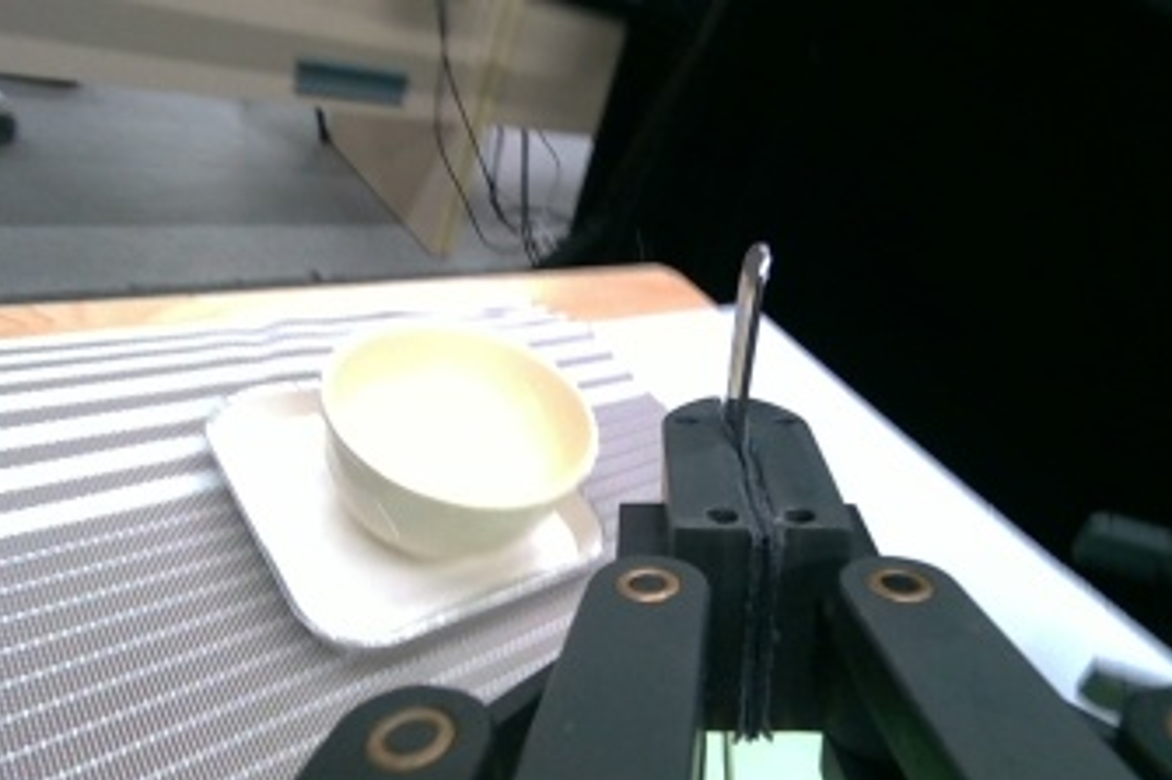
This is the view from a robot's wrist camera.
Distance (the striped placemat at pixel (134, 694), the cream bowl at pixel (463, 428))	18 centimetres
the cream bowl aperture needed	12 centimetres
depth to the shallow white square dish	32 centimetres
